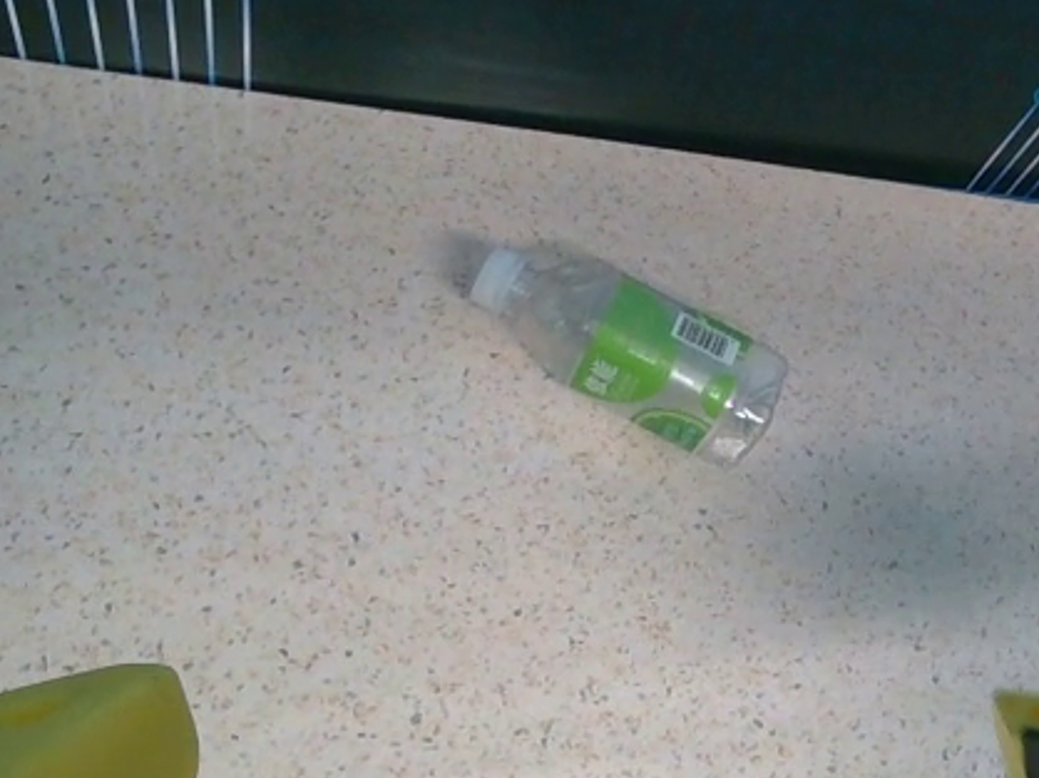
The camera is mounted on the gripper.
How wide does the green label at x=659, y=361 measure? 7.3 cm
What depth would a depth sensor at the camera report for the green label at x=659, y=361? 46.4 cm
